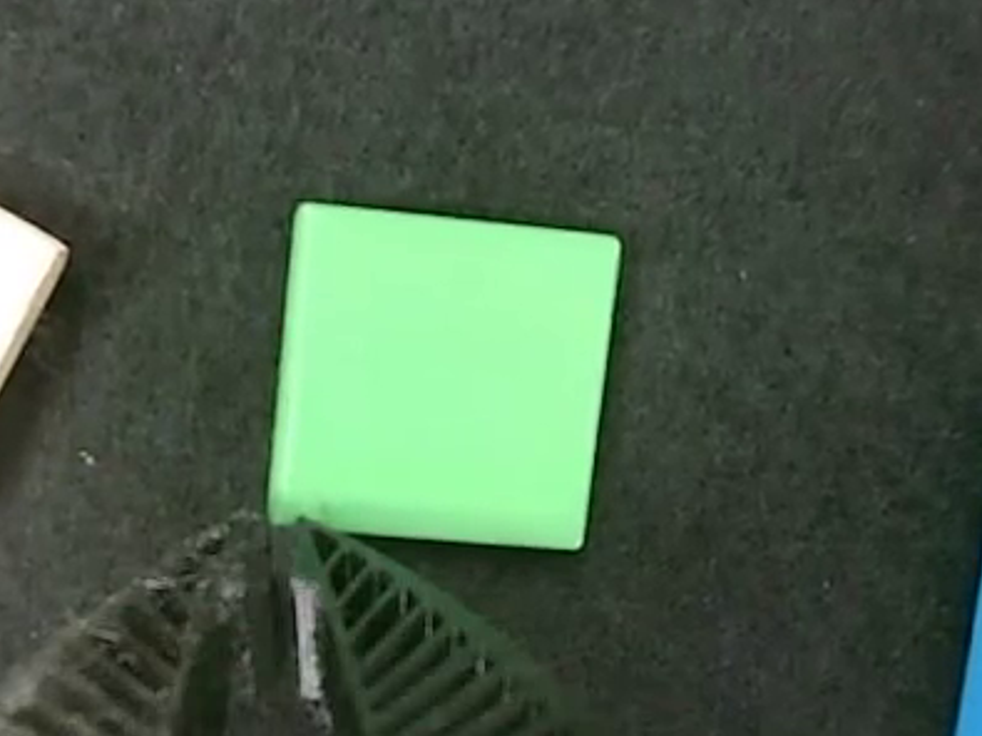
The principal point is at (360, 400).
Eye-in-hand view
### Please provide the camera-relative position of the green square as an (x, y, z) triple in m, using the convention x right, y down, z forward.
(0.010, -0.003, 0.126)

